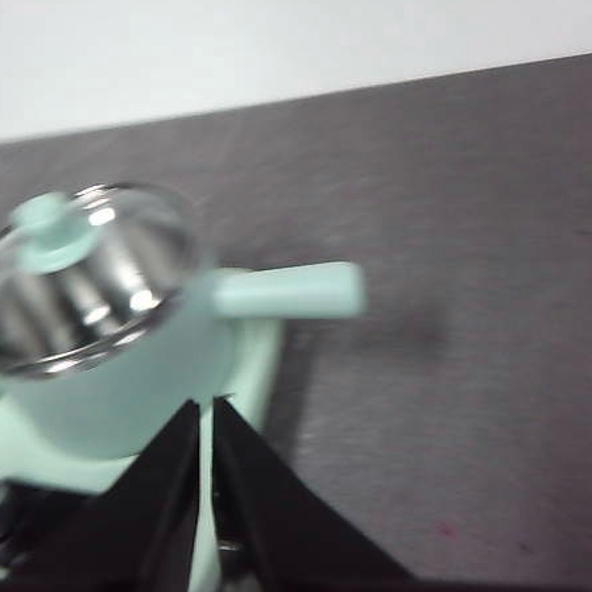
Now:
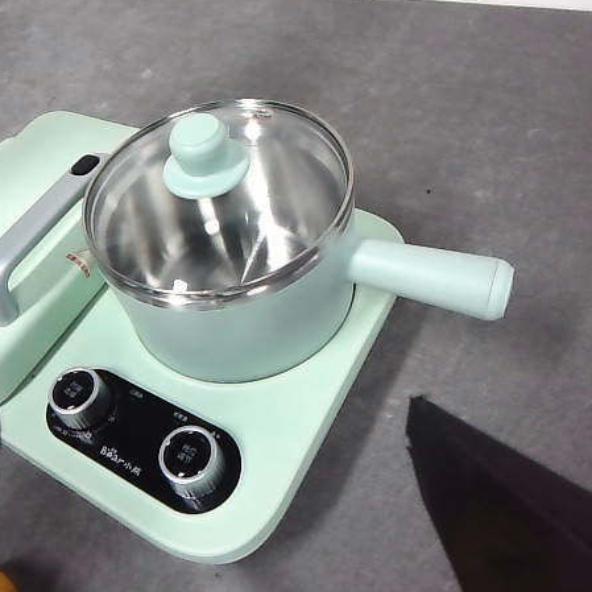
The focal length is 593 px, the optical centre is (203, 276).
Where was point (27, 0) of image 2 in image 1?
out of view
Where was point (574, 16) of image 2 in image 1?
[370, 91]
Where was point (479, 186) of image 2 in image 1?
[329, 233]
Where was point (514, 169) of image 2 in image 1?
[355, 213]
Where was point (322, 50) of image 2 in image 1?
[172, 160]
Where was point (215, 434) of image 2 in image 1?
hidden
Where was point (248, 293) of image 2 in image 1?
[127, 339]
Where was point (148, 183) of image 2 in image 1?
[20, 280]
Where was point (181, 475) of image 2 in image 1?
hidden
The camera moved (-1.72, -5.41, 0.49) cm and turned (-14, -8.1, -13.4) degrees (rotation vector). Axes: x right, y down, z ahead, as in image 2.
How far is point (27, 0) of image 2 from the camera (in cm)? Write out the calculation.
Same point in image 1: out of view, so can't triangulate
Depth by eye ≈ 90.2 cm
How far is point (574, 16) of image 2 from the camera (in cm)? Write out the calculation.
Same point in image 1: (370, 91)
Lens distortion: small
Without the rotation = (370, 91) rotated by (14, 8.1, 13.4) degrees = (554, -36)
Disparity in y = -36 − 16 = -52 px
Pixels from centre = -36 − 276 = -312 px
Depth = (focal length × move down − pixels from centre × move ahead) ÷ disparity = (593 × (-5.41) − (-312) × 0.49) ÷ (-52) = (-3208.13 − (-152.88)) ÷ (-52) = -3055.25 ÷ (-52) = 58.8 cm
